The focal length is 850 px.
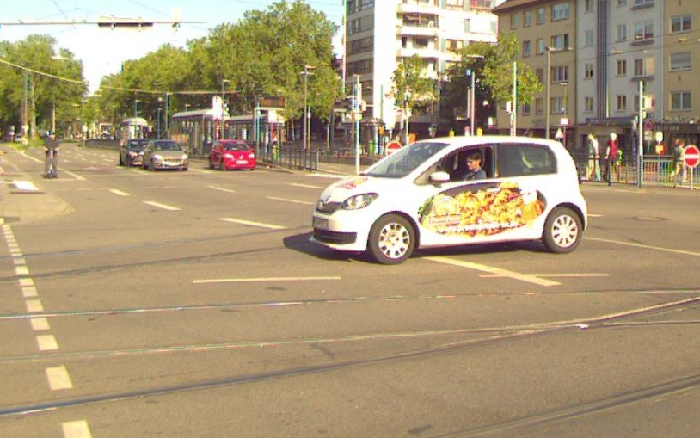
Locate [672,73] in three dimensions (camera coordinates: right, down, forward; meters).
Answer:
(24.25, -10.44, 62.22)

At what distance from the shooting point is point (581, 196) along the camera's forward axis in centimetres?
1133

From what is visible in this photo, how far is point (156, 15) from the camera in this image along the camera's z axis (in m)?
31.7

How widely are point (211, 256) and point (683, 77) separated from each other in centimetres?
5835

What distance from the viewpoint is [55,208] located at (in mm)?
17371

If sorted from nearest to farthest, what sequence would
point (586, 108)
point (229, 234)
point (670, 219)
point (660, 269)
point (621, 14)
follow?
1. point (660, 269)
2. point (229, 234)
3. point (670, 219)
4. point (621, 14)
5. point (586, 108)

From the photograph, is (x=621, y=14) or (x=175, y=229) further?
(x=621, y=14)

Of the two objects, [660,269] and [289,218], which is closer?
[660,269]

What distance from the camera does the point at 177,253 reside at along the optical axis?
1034cm

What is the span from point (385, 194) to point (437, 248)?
96 cm

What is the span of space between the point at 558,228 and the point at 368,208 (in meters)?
2.64

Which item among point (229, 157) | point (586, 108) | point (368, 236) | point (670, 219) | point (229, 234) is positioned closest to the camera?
point (368, 236)

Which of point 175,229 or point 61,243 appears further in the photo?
point 175,229

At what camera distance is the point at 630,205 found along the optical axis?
55.9 feet

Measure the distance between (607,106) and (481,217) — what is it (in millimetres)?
62444

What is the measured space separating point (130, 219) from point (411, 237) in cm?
618

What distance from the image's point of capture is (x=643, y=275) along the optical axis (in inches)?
354

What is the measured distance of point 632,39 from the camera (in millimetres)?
65828

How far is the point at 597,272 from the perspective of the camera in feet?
29.9

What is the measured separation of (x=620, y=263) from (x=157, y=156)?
33.4 metres

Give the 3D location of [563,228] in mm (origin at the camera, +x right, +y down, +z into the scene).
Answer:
(2771, 110, 10955)

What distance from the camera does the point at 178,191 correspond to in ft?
73.8

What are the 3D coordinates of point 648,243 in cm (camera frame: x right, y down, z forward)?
(400, 31, 1133)
